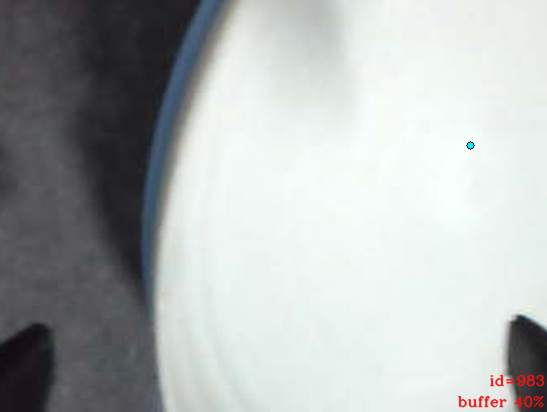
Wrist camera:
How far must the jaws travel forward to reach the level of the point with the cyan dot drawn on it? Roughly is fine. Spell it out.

Seventy-four millimetres.

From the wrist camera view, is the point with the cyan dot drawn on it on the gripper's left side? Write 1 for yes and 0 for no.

0

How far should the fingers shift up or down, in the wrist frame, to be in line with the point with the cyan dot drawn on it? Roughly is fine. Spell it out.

Up: eight millimetres.

